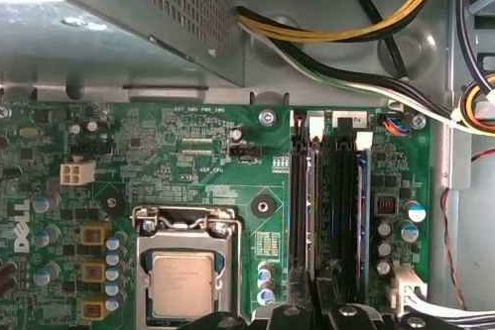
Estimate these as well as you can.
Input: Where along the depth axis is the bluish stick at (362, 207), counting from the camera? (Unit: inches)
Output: 7 inches
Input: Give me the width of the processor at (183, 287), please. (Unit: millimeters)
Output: 31 millimeters
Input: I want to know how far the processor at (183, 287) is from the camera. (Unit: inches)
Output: 7 inches
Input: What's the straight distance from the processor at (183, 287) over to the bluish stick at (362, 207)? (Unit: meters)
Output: 0.09 meters
